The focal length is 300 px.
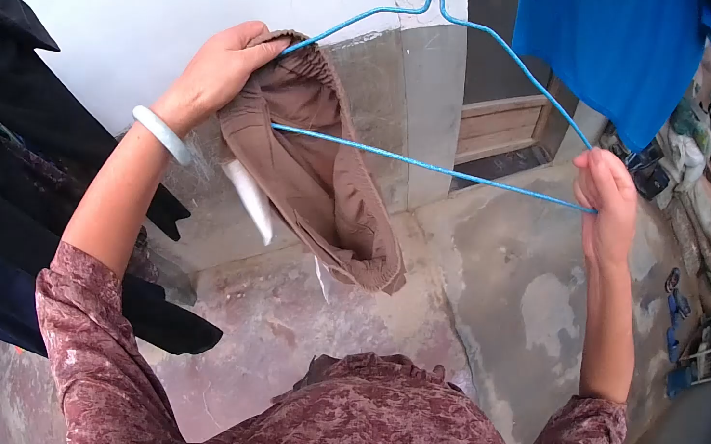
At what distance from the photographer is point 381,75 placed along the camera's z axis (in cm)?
91.2

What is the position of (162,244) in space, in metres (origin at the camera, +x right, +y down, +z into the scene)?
(-0.984, 0.110, 1.284)

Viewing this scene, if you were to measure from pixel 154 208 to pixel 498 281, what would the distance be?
1.54 meters

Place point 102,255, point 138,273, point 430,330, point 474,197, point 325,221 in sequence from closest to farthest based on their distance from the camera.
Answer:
point 102,255, point 325,221, point 138,273, point 430,330, point 474,197

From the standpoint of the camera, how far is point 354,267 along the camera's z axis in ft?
1.47

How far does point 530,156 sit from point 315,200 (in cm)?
183.4

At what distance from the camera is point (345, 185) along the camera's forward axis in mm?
387

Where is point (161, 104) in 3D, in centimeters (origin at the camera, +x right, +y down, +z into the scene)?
(-15.3, -10.0, 18.9)

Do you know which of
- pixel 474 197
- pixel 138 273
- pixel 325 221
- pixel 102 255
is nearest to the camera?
pixel 102 255

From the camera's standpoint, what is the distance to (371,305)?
1.43 metres

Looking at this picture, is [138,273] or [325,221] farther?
[138,273]

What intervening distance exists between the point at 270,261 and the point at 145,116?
1459 millimetres

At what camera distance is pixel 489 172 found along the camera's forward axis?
1.69 metres

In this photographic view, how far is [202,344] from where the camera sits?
0.58m

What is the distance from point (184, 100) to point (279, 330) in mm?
1399

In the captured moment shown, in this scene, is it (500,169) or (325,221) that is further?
(500,169)

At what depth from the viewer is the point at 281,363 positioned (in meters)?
1.34

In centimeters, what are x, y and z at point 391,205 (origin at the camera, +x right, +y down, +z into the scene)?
(19.4, -9.0, 157.7)

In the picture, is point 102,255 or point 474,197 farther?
point 474,197

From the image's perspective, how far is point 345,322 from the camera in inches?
55.71

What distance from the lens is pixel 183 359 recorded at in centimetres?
133.6

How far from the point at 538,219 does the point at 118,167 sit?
1868 millimetres

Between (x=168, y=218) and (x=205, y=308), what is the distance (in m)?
1.01
